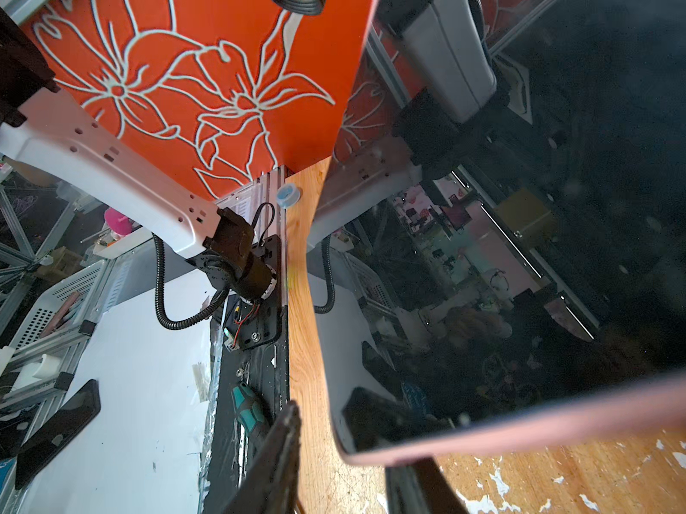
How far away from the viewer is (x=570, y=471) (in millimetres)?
242

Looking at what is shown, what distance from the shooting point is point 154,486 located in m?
0.394

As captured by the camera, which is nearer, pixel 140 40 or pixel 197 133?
pixel 140 40

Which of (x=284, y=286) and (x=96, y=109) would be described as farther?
(x=96, y=109)

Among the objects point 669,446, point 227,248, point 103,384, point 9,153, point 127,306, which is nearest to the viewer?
point 669,446

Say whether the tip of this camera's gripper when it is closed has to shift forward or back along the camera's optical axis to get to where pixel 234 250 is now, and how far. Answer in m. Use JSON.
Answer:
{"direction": "forward", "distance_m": 0.292}

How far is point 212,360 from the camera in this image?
0.462 meters

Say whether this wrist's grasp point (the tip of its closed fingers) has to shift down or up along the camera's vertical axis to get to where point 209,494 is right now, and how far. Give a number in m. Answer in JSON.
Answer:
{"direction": "down", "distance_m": 0.221}

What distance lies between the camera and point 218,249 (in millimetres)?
370

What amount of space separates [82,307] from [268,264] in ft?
1.973

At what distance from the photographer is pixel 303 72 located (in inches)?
21.85

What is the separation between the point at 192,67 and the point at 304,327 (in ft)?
1.606

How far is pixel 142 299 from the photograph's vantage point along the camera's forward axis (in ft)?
2.085

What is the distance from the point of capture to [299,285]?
47.4 cm

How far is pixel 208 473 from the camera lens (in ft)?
1.212

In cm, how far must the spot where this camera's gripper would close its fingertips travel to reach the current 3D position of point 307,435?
29.3

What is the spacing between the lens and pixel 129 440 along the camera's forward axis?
450mm

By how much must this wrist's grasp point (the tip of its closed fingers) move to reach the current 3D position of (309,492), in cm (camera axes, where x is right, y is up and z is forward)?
(-3.7, -18.7, 21.8)

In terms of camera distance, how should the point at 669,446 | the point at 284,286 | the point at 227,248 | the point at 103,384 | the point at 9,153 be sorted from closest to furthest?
the point at 669,446
the point at 9,153
the point at 227,248
the point at 284,286
the point at 103,384

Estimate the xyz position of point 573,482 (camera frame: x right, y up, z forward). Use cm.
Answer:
(18.8, -17.1, 23.9)

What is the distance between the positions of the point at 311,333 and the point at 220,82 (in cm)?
47.8

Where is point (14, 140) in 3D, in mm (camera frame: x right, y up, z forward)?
(-280, 93, 242)

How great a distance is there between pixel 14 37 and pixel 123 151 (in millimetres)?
100

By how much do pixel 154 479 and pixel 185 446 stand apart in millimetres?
54

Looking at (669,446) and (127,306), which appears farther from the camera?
(127,306)

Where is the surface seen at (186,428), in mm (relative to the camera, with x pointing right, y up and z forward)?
(-226, -230, 418)

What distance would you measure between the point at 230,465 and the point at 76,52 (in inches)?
26.24
